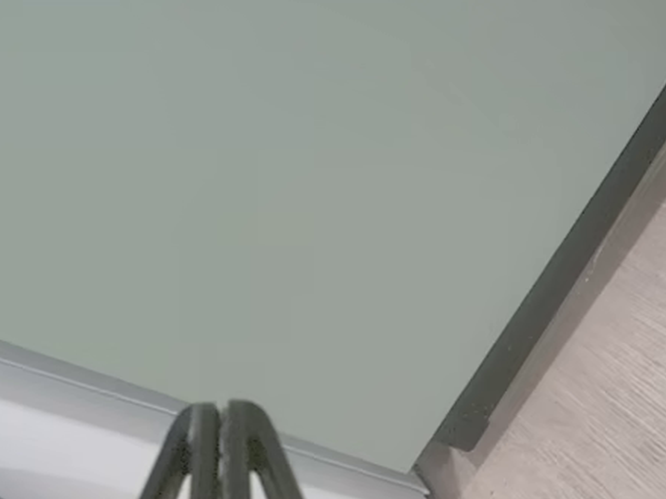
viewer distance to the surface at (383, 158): 0.541 metres
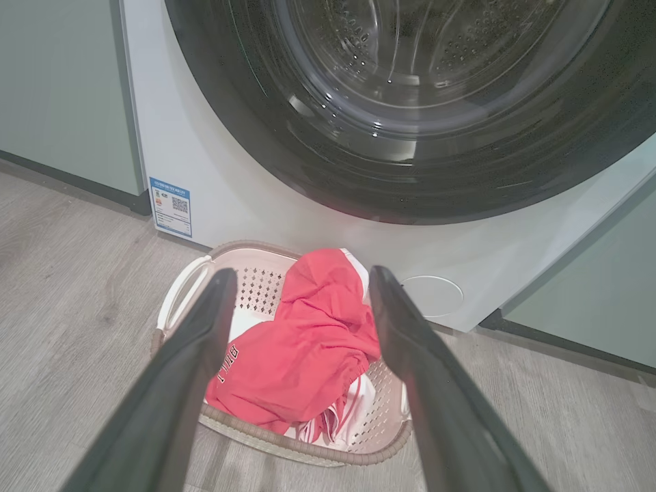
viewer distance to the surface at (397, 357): 0.082 metres
